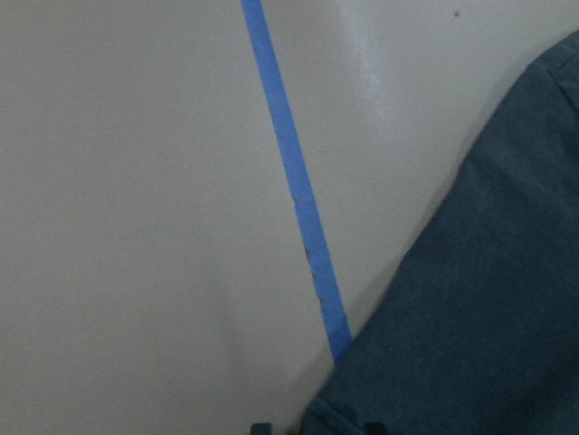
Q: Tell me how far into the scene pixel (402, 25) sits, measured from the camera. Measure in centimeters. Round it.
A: Around 23 cm.
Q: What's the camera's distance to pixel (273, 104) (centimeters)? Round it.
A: Around 20 cm.
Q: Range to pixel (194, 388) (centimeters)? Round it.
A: Around 15 cm.
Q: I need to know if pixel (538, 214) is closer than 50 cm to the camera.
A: Yes.
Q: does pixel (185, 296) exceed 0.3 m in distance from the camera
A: No.
